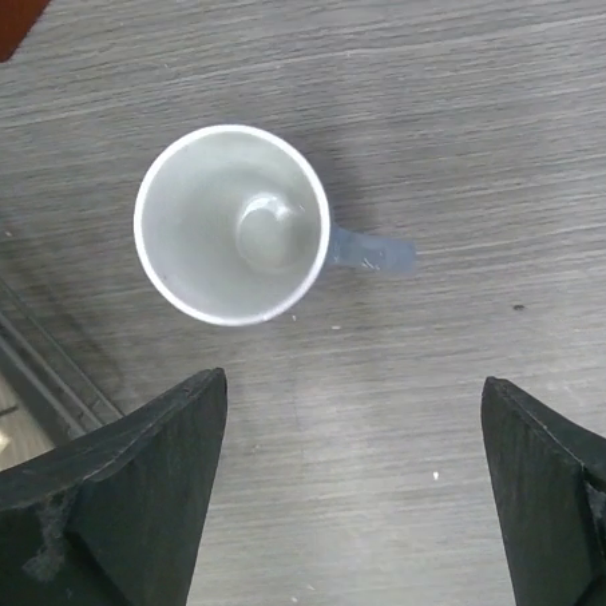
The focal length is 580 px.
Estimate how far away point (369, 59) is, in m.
0.274
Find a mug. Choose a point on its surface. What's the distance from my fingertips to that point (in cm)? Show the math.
Where the fingertips would meet: pixel (349, 388), depth ~ 14.9 cm
Mug: pixel (233, 225), depth ~ 27.7 cm
Forward = object depth - fingertip depth = 27.7 - 14.9 = 12.8 cm
Right of the fingertips ~ -5.8 cm
Down from the fingertips ~ -6.4 cm
Straight-line distance = sqrt(forward**2 + right**2 + down**2) = sqrt(12.8**2 + (-5.8)**2 + (-6.4)**2) = 15.4 cm
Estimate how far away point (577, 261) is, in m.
0.279
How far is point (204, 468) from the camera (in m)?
0.131
